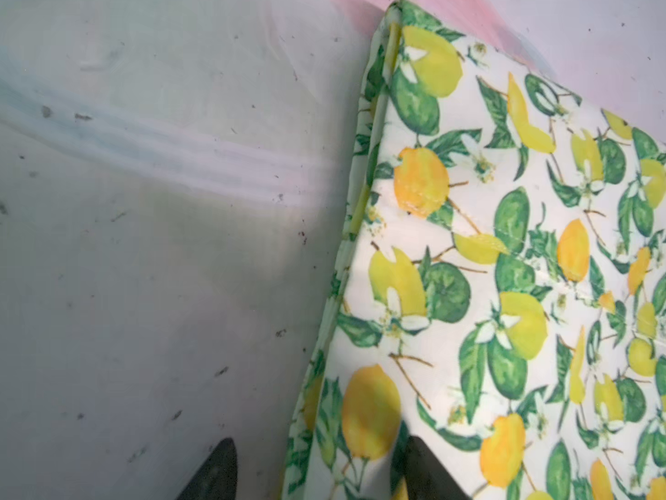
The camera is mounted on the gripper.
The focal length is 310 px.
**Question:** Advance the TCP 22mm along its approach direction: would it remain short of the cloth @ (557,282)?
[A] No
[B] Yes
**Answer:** B

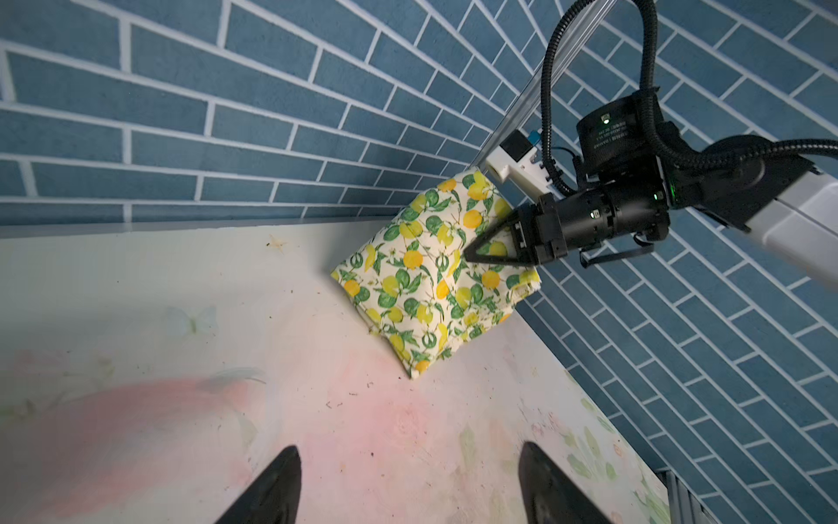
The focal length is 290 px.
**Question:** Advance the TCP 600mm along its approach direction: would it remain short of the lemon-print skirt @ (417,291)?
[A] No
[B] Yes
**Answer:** A

